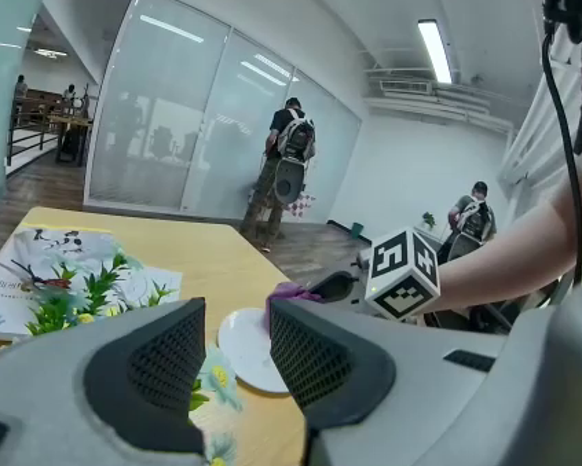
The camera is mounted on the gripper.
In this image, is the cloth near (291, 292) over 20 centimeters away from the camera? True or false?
true
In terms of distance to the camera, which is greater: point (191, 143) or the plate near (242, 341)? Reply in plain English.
Checking point (191, 143) against the plate near (242, 341), the farther from the camera turns out to be point (191, 143).
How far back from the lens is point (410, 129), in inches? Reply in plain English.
Point (410, 129) is at a depth of 142.0 inches.
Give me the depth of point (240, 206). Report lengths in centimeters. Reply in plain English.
The z-distance from the camera to point (240, 206) is 282.4 centimeters.
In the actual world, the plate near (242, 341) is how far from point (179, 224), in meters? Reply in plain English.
The distance of the plate near (242, 341) from point (179, 224) is about 0.413 meters.
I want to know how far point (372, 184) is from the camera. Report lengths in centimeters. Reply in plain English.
The z-distance from the camera to point (372, 184) is 408.2 centimeters.
